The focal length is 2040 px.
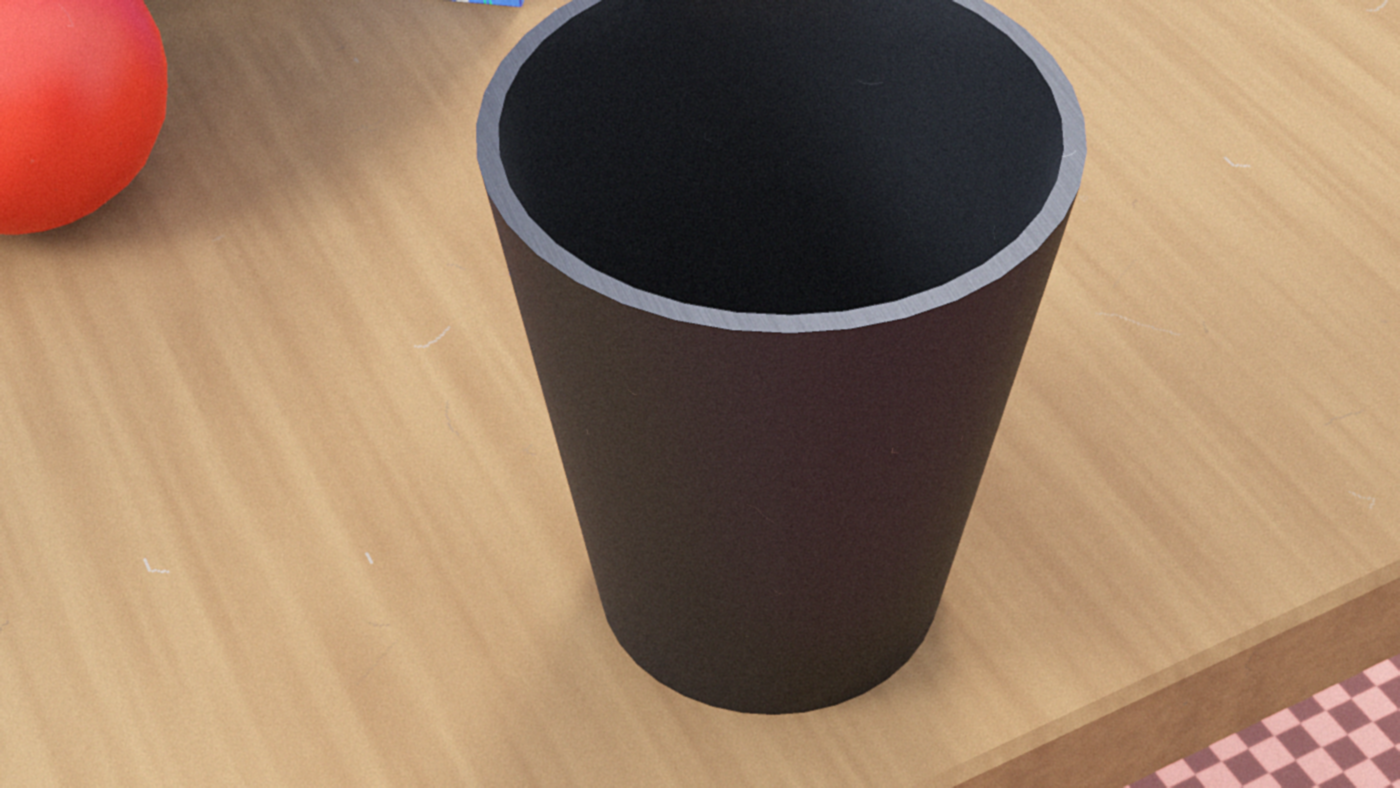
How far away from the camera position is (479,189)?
0.410 meters

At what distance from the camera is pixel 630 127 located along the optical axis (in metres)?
0.307

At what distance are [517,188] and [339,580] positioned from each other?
3.57 inches

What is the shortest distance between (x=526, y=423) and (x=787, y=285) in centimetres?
6.0

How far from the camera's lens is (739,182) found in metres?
0.321

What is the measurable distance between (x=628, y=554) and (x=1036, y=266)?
77mm

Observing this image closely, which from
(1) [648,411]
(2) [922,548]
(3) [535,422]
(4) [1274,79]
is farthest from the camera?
(4) [1274,79]

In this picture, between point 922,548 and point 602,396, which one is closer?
point 602,396

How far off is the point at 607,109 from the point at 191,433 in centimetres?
11.0

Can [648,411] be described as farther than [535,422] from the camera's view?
No

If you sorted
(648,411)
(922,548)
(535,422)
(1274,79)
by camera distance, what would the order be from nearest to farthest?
1. (648,411)
2. (922,548)
3. (535,422)
4. (1274,79)

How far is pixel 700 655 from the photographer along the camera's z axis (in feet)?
1.015

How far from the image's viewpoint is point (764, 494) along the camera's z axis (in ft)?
0.890

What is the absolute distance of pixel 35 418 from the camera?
367mm

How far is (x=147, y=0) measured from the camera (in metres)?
0.457

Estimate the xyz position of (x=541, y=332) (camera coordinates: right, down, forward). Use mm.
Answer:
(-21, -8, 271)

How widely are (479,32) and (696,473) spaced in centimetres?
20.5

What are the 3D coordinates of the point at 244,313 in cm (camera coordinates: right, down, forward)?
(-8.6, -1.5, 38.5)

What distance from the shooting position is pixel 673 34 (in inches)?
11.88

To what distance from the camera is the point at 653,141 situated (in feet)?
1.020

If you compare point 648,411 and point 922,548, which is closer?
point 648,411

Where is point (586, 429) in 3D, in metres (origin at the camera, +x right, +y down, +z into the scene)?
(-0.016, 0.005, 0.279)

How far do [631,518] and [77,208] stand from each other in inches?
6.12
